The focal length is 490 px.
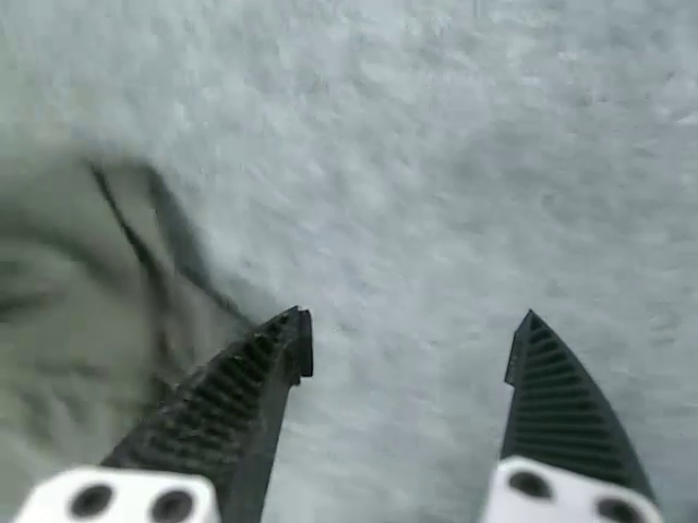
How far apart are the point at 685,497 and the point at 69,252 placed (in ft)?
0.981

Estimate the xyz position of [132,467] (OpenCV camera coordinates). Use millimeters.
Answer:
(-33, 34, 79)

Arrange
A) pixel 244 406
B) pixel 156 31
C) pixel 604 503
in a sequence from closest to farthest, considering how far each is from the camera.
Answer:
pixel 604 503 → pixel 244 406 → pixel 156 31

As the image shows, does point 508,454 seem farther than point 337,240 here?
No

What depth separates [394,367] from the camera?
0.742 ft

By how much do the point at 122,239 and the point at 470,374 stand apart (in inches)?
6.51

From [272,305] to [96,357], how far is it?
3.20 inches

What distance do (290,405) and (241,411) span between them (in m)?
0.140

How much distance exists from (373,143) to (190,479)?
0.559 feet

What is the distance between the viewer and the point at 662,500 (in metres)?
0.226

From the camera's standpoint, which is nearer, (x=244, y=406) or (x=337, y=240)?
(x=244, y=406)

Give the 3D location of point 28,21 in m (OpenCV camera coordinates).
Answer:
(-0.139, -0.103, 0.219)

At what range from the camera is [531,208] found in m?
0.218

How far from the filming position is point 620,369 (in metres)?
0.223

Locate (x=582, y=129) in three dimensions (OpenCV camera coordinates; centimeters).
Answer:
(10.4, -5.4, 21.5)

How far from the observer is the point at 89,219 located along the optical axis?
0.215m

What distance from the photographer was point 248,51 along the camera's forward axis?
21.7 centimetres

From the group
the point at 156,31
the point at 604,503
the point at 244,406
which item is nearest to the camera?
the point at 604,503

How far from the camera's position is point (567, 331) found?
0.729ft

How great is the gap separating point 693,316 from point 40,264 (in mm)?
288

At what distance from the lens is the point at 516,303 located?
222mm

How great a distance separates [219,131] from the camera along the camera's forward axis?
0.722ft

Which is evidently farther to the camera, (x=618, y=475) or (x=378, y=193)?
(x=378, y=193)
